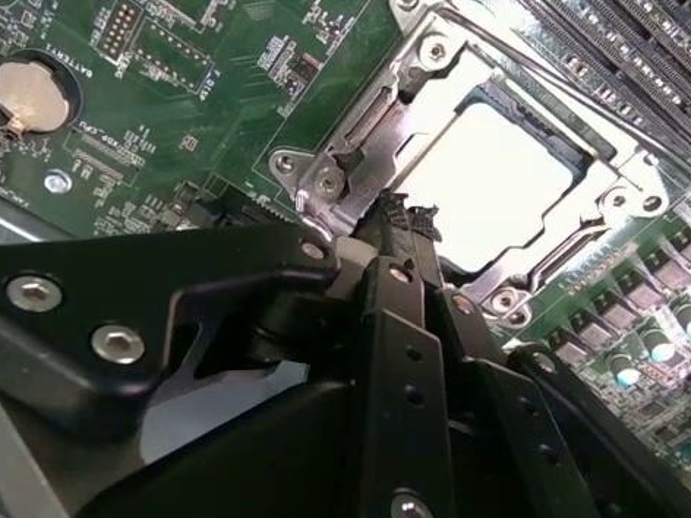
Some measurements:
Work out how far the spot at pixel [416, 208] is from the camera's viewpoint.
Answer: 163 mm
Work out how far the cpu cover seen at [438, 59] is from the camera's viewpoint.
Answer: 145 mm
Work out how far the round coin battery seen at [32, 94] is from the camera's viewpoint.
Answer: 155 mm
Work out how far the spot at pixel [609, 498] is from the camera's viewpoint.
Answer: 95 mm
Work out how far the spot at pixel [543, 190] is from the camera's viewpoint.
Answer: 162 mm
